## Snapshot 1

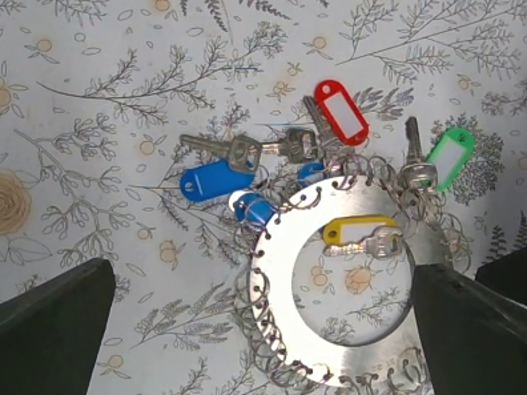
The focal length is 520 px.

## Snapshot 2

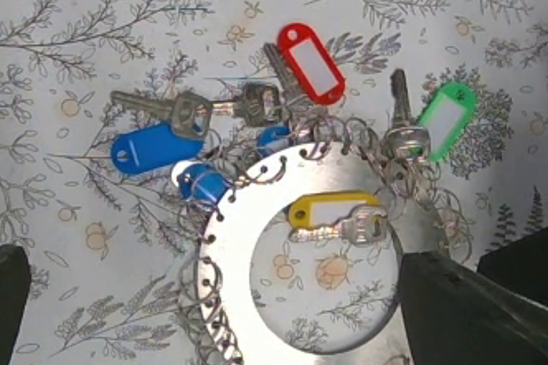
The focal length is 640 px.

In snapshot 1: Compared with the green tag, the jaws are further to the left in the image.
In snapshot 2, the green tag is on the right.
